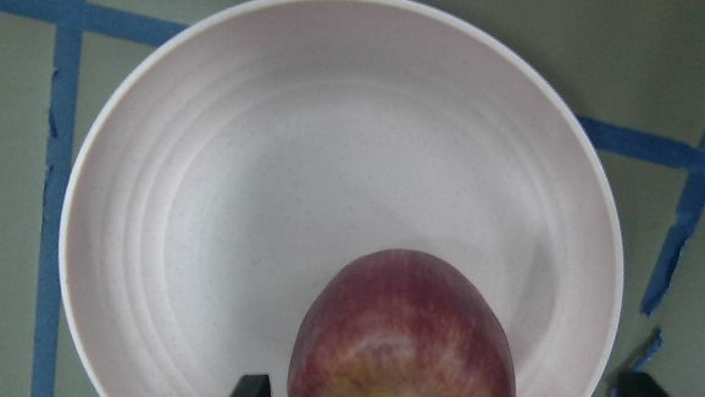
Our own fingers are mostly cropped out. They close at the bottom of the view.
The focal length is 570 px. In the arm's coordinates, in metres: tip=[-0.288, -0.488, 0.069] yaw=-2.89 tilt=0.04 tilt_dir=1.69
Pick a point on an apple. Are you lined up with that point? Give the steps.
Apple: pixel (403, 374)
Spot straight below the gripper: (441, 389)
Error right in the image: about -0.011 m
Error up in the image: about 0.005 m
Image right, in the arm's axes = (cos(yaw), sin(yaw)) = (cos(-2.89), sin(-2.89)) = (-0.969, -0.249)
Image up, in the arm's axes = (-sin(yaw), cos(yaw)) = (0.249, -0.969)
Move = error right * image right + error up * image up = -0.011 * (-0.969, -0.249) + 0.005 * (0.249, -0.969) = (0.012, -0.002) m
Target = tip + move = (-0.288, -0.488) + (0.012, -0.002) = (-0.276, -0.490) m
Distance to move = sqrt(0.012^2 + (-0.002)^2) = 0.012 m
Lined up (within 0.02 m)? 0.012 < 0.02, so yes
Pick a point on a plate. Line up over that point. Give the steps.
Plate: pixel (312, 130)
Spot straight below the gripper: (441, 389)
Error right in the image: about -0.044 m
Error up in the image: about 0.069 m
Image right, in the arm's axes = (cos(yaw), sin(yaw)) = (cos(-2.89), sin(-2.89)) = (-0.969, -0.249)
Image up, in the arm's axes = (-sin(yaw), cos(yaw)) = (0.249, -0.969)
Move = error right * image right + error up * image up = -0.044 * (-0.969, -0.249) + 0.069 * (0.249, -0.969) = (0.060, -0.056) m
Target = tip + move = (-0.288, -0.488) + (0.060, -0.056) = (-0.228, -0.544) m
Distance to move = sqrt(0.060^2 + (-0.056)^2) = 0.082 m
Lined up before moving (within 0.02 m)? 0.082 >= 0.02, so no
